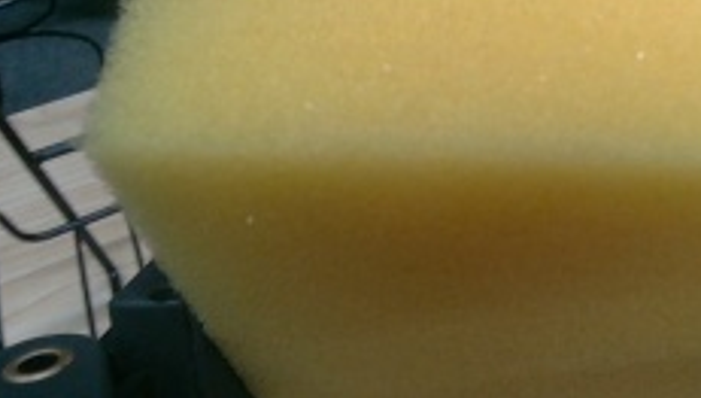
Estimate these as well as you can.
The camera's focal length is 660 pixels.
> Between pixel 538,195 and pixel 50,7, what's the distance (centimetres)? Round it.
178
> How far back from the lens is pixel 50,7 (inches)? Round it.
64
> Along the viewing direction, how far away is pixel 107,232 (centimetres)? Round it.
29
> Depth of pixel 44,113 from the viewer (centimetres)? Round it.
35
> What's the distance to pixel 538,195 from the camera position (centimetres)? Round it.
4
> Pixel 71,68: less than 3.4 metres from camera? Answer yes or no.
Yes.
